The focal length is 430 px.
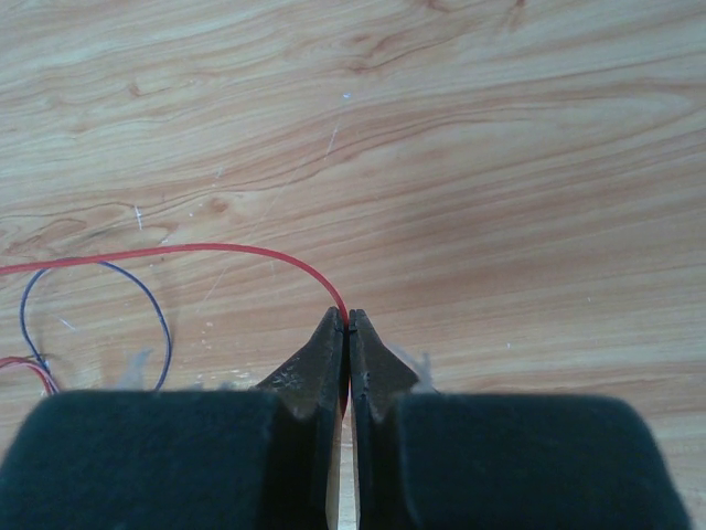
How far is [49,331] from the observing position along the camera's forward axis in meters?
0.235

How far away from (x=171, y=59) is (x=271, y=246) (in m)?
0.118

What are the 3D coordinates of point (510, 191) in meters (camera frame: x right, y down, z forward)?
(0.070, -0.031, 0.188)

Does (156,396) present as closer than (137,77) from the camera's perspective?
Yes

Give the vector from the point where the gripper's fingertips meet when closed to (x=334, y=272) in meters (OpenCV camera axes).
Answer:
(-0.001, -0.015, 0.053)

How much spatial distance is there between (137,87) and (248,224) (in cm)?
10.3

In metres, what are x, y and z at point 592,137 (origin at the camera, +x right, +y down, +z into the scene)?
(0.104, -0.053, 0.182)

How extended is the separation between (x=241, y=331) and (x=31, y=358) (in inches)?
5.04

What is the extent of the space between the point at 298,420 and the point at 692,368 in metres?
0.193

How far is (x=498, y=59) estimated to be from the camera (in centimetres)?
19.2

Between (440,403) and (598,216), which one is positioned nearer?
(440,403)

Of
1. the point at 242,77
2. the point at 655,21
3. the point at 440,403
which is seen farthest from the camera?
the point at 242,77

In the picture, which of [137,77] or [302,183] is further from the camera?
[137,77]

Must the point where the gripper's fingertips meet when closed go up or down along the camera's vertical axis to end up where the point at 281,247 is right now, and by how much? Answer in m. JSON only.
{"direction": "up", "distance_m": 0.027}

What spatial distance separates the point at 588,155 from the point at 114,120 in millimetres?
240

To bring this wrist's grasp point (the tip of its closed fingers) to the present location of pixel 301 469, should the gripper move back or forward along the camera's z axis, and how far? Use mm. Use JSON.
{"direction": "back", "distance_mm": 99}

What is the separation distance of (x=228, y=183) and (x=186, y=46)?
0.080m

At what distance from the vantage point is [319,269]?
204 millimetres

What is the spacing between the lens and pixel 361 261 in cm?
20.0

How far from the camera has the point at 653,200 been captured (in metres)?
0.175

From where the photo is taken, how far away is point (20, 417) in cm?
23.6

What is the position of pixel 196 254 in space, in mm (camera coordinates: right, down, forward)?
(-78, -4, 218)

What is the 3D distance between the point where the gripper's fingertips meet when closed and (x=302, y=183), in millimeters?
84

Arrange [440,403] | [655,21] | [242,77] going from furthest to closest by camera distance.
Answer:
[242,77], [655,21], [440,403]

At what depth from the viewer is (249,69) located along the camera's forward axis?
21.8 cm

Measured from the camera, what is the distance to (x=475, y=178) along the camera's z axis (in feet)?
0.627

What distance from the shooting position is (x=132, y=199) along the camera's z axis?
22.8 cm
